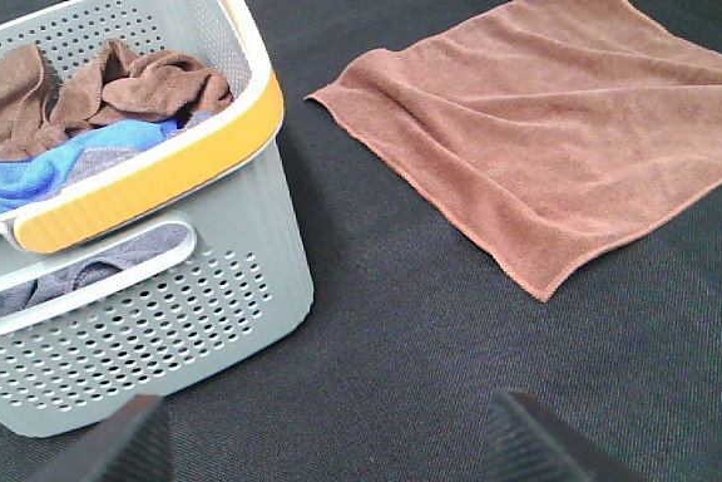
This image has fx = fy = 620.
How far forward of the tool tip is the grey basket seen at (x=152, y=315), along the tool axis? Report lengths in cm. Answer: Something like 23 cm.
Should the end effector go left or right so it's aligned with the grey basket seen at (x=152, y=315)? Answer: Left!
